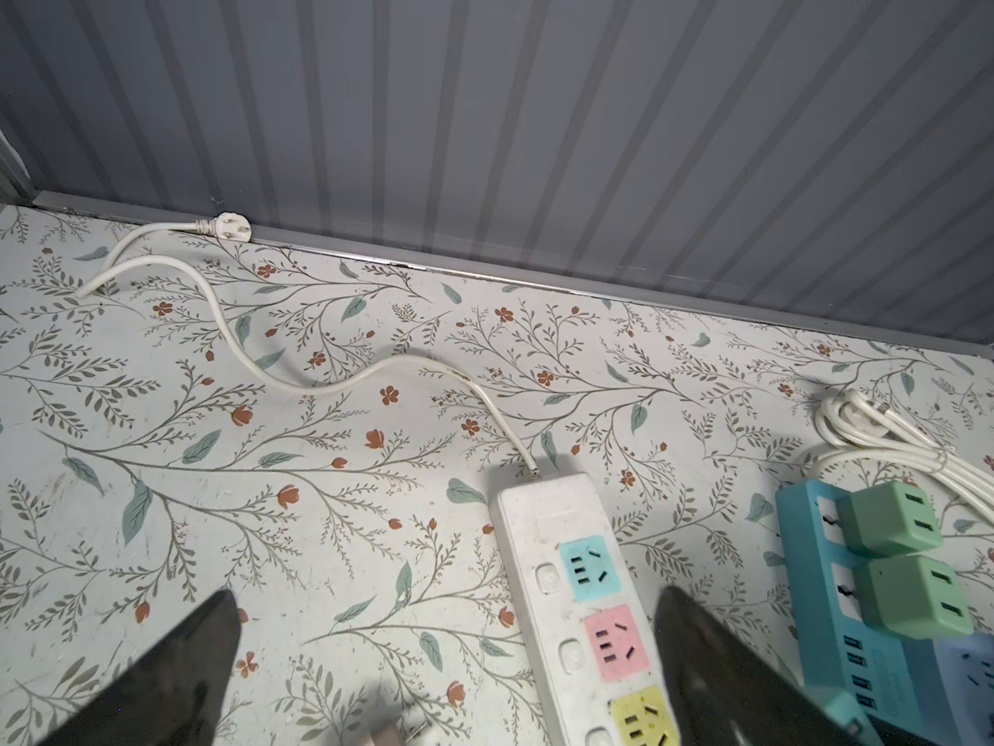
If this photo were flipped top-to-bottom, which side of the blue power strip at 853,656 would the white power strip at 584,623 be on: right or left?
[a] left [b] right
[a] left
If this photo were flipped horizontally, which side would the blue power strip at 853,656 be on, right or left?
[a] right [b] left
[b] left
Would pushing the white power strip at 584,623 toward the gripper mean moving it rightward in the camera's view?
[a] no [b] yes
[a] no
